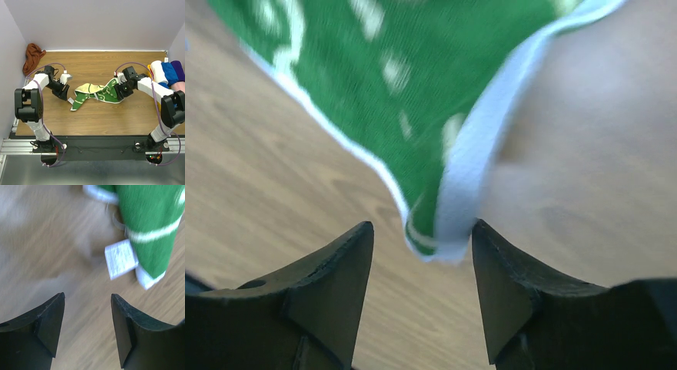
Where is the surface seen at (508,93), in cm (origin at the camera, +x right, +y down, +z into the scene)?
(3.7, -4.6, 14.9)

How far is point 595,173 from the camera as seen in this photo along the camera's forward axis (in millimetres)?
172

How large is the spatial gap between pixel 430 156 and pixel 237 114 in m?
0.130

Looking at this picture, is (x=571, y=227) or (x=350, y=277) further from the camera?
(x=571, y=227)

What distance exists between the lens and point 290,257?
0.250 metres

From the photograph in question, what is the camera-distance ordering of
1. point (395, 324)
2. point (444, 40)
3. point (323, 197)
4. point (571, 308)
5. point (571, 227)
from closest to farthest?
point (571, 308), point (444, 40), point (571, 227), point (323, 197), point (395, 324)

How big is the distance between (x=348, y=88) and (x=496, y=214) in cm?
11.7

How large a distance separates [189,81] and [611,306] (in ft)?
0.811

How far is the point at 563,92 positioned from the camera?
155 mm

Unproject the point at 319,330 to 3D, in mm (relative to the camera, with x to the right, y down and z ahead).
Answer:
(-30, 38, 80)

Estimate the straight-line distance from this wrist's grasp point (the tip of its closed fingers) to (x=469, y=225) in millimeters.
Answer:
27

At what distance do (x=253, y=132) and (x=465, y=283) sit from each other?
182 mm

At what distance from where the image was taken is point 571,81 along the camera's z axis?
5.99 inches

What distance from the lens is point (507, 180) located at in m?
0.183

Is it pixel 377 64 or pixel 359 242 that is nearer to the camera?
pixel 359 242

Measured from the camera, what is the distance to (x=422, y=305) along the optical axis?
24.8 centimetres

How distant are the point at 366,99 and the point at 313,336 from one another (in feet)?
0.424

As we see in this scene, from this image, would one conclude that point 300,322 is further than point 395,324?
No

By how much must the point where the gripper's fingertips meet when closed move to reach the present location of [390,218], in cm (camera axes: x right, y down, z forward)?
(-2.4, 0.2, 6.3)

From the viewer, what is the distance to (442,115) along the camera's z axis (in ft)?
0.549

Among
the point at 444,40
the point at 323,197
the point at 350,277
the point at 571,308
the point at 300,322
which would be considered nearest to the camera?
the point at 571,308

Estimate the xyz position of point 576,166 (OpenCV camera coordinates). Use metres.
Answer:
(0.082, -0.012, 0.172)

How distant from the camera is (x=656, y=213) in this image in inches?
6.96

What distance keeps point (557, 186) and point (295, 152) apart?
6.60 inches

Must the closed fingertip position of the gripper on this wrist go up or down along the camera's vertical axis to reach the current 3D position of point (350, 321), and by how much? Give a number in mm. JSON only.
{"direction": "down", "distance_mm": 29}

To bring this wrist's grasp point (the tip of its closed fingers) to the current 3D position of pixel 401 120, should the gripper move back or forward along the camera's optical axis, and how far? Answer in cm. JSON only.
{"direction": "forward", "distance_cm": 2.5}

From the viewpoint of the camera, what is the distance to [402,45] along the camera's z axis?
0.511 feet
